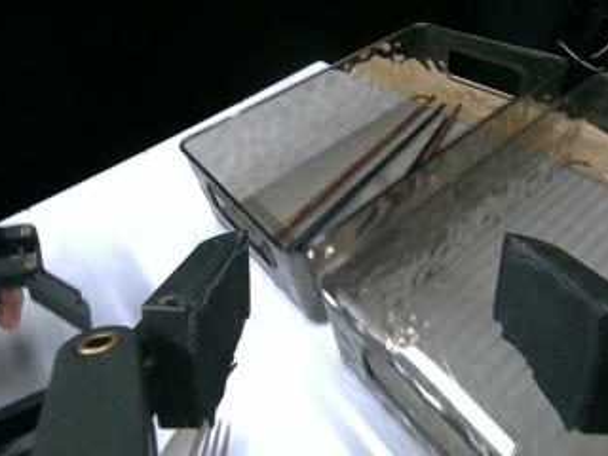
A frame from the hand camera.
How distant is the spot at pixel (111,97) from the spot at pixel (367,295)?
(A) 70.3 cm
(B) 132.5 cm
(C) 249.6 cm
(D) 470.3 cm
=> (A) 70.3 cm
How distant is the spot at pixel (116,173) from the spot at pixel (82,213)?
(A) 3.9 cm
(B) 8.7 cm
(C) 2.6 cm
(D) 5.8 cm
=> (D) 5.8 cm
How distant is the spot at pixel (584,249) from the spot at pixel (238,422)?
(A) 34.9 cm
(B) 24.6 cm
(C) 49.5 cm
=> (B) 24.6 cm
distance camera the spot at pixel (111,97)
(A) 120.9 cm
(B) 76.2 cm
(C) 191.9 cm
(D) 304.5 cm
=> (B) 76.2 cm
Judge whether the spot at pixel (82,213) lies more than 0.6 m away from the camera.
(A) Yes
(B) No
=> (B) No
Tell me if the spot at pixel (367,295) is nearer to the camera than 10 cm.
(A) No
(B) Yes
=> (A) No
